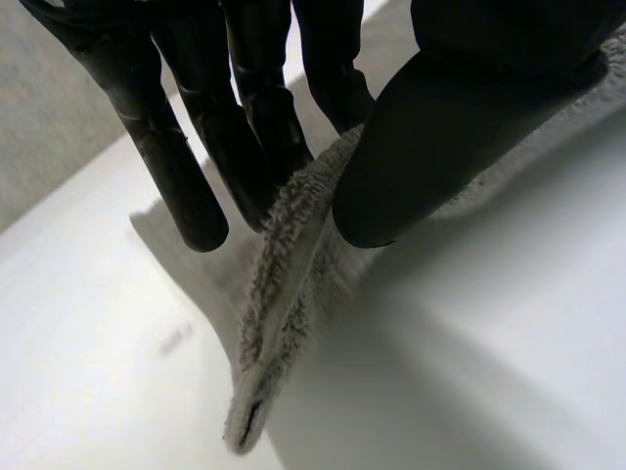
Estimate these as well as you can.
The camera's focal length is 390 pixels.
For pixel <563, 370> versus pixel <141, 421>, closer to the camera is pixel <563, 370>.
Between pixel <120, 411> and pixel <603, 292>, the one that comes first in depth is pixel <603, 292>.
The distance from the camera to pixel <96, 392> is 27 cm.
Given pixel <549, 444> and pixel <540, 317>, the farther one from the lens is pixel <540, 317>.
